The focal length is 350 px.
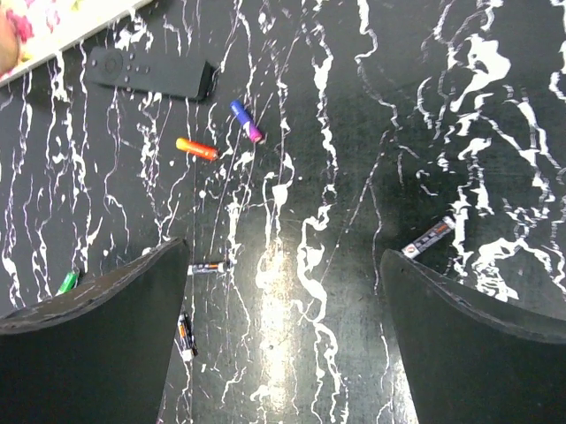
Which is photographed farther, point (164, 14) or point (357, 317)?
point (164, 14)

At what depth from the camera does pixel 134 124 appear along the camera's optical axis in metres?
0.365

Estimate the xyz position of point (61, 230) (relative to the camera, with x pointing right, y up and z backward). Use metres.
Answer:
(-0.260, -0.017, -0.397)

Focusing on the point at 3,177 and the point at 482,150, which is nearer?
the point at 482,150

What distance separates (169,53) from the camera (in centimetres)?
35.4

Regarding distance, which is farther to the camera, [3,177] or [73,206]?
[3,177]

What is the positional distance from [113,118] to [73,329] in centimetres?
35.9

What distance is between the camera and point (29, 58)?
0.419 metres

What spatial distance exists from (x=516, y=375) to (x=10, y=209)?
0.535m

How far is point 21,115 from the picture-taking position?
42.7cm

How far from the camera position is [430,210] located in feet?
0.869

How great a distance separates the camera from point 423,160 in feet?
0.879

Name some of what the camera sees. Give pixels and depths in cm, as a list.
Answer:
- remote control [151,72]: 34.6 cm
- orange-red battery [195,148]: 32.8 cm

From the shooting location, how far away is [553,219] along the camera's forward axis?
238 millimetres

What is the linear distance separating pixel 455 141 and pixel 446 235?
0.234 feet

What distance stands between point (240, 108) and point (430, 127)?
0.162 meters

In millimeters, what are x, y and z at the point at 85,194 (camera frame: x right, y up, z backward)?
(-226, 24, -387)

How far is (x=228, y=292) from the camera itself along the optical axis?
32.1 centimetres
